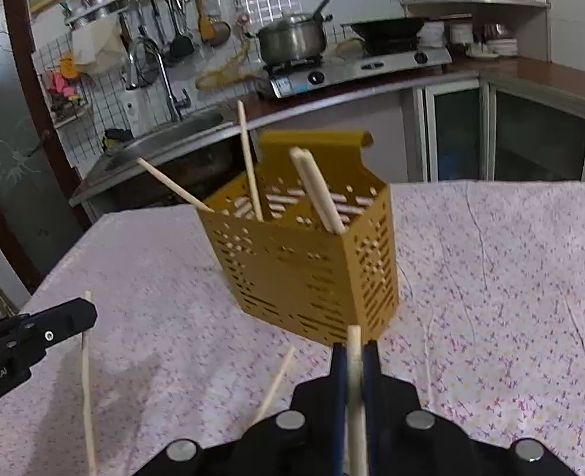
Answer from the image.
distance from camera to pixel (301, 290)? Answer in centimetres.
Approx. 28.4 cm.
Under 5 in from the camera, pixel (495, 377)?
Nope.
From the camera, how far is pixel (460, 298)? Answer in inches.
Approx. 12.2 in.
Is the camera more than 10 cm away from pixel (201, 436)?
Yep.
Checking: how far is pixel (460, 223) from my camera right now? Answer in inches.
Approx. 15.8 in.
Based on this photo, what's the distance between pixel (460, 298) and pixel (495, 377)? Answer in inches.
Approx. 3.8 in.
